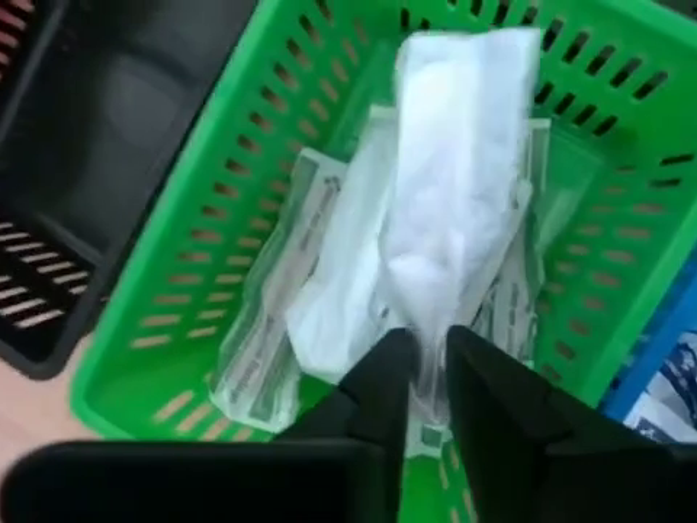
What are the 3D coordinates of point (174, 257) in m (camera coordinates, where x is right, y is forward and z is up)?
(-0.045, 0.125, 0.001)

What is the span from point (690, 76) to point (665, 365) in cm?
8.0

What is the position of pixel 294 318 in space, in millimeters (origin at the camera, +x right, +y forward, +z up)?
(-15, 137, -17)

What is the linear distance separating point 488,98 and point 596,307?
0.191 ft

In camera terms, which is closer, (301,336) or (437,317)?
(437,317)

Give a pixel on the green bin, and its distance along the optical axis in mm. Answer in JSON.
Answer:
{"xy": [626, 218], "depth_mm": 122}

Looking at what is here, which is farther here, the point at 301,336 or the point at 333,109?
the point at 333,109

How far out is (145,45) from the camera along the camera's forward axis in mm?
174

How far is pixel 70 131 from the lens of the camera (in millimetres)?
181

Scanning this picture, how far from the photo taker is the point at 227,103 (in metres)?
0.11

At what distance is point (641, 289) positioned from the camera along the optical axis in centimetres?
10.1

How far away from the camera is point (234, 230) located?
142 millimetres

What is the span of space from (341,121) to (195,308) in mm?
78

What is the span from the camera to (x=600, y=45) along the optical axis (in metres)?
0.11

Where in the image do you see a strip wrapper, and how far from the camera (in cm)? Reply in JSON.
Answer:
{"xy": [453, 204], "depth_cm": 10.8}

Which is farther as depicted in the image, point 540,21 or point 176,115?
point 176,115

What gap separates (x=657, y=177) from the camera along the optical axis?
11.9 cm

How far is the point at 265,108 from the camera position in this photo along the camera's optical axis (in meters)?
0.13

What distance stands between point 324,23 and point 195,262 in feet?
0.24
